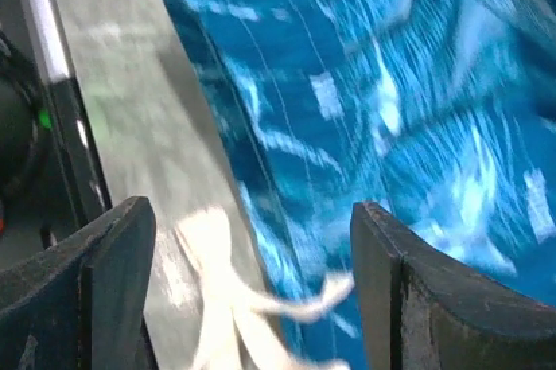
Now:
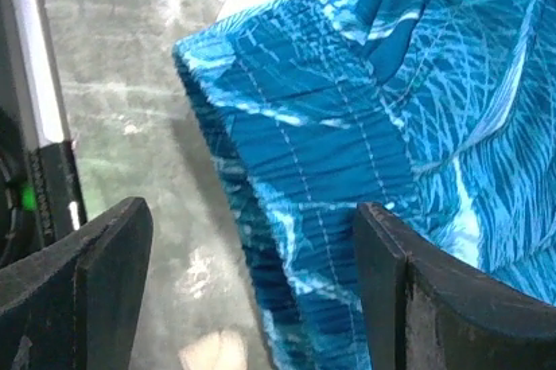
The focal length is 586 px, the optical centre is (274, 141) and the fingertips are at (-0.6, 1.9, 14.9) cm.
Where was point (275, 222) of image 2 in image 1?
[243, 91]
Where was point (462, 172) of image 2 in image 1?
[380, 49]
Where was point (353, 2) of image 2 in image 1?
out of view
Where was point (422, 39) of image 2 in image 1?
out of view
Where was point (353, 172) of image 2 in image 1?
[299, 52]
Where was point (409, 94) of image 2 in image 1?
out of view
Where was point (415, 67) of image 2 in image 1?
out of view
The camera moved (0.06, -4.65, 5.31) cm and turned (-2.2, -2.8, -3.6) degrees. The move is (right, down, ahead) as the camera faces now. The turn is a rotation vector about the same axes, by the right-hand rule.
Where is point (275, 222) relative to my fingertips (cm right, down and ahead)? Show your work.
Same point in image 1: (243, 91)
Lens distortion: small
Corrected for the turn = (243, 91) rotated by (2.2, 2.8, 3.6) degrees = (275, 67)
Shift in y = 67 - 222 = -155 px
Pixels from centre = 67 - 141 = -74 px
Depth = (focal length * move down - pixels from centre * move ahead) / shift = (586 * (-4.65) - (-74) * 5.31) / (-155) = (-2724.9 - (-392.94)) / (-155) = -2331.96 / (-155) = 15.0 cm
Right of the camera = (x - centre x) * depth / focal length = (275 - 274) * 15.0 / 586 = 0.0 cm
Down from the camera = (y - centre y) * depth / focal length = (222 - 141) * 15.0 / 586 = 2.1 cm
Offset = (right, down, depth) - fingertips = (0.0, 2.1, 15.0) - (-0.6, 1.9, 14.9) = (0.6, 0.2, 0.1) cm
Between the fingers? yes
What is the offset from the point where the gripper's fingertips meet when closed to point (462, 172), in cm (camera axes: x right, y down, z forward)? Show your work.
Same point in image 1: (380, 49)
Lens distortion: small
Corrected for the turn = (380, 49) rotated by (2.2, 2.8, 3.6) degrees = (417, 33)
Shift in y = 33 - 172 = -139 px
Pixels from centre = 33 - 141 = -108 px
Depth = (focal length * move down - pixels from centre * move ahead) / shift = (586 * (-4.65) - (-108) * 5.31) / (-139) = (-2724.9 - (-573.48)) / (-139) = -2151.42 / (-139) = 15.5 cm
Right of the camera = (x - centre x) * depth / focal length = (462 - 274) * 15.5 / 586 = 5.0 cm
Down from the camera = (y - centre y) * depth / focal length = (172 - 141) * 15.5 / 586 = 0.8 cm
Offset = (right, down, depth) - fingertips = (5.0, 0.8, 15.5) - (-0.6, 1.9, 14.9) = (5.6, -1.1, 0.6) cm
Between the fingers? no
